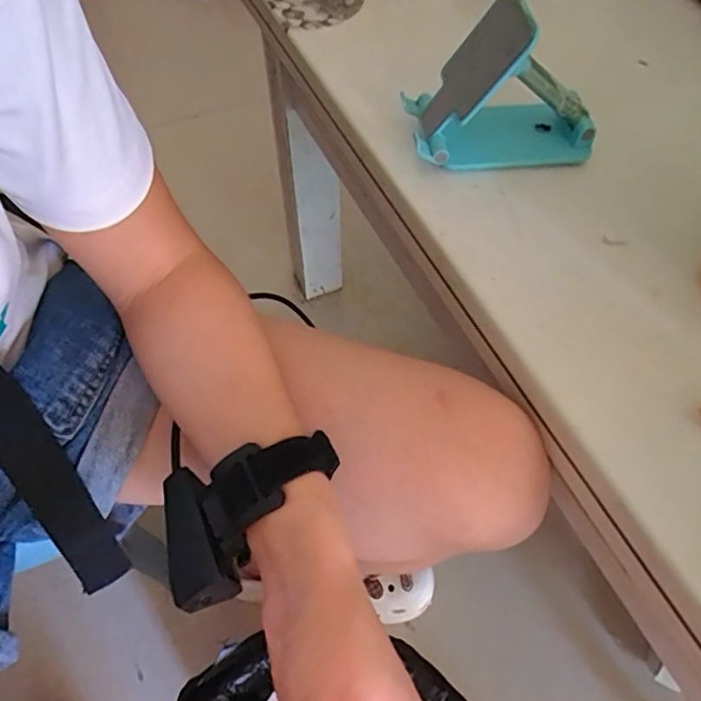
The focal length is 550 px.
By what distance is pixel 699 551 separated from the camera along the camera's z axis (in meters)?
0.25

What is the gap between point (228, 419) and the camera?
11.31 inches

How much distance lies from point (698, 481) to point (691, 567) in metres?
0.04

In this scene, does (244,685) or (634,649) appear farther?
(634,649)

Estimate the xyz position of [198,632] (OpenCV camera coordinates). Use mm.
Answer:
(-182, 338, 652)

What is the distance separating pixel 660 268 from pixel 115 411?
0.35 metres

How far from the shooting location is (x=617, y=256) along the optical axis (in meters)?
0.35

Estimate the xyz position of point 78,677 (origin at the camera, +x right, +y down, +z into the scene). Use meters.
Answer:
(-0.313, 0.377, 0.629)

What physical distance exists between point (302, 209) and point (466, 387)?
1.747ft

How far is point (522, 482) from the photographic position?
28.2 cm

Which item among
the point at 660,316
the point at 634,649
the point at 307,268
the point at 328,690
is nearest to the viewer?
the point at 328,690

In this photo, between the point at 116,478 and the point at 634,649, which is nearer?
the point at 116,478

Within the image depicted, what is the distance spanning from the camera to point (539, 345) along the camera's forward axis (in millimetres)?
309

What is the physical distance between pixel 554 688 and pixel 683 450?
0.49 m

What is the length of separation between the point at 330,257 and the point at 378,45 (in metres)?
0.42

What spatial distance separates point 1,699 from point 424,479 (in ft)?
2.05

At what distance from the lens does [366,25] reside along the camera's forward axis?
500 millimetres

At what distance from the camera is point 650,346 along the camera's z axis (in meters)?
0.31

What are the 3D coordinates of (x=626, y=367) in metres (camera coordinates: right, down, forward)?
(0.150, 0.009, 0.298)

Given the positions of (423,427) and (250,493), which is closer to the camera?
(250,493)

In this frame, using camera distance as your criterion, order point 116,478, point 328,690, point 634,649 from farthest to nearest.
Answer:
point 634,649 → point 116,478 → point 328,690

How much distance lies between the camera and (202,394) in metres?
0.29

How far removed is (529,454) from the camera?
0.29 meters
